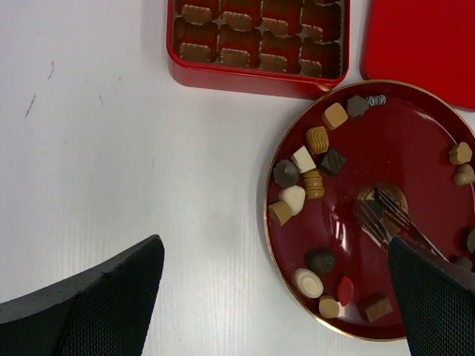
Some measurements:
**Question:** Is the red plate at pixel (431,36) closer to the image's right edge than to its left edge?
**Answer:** yes

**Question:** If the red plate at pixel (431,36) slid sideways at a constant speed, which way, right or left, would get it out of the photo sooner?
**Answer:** right

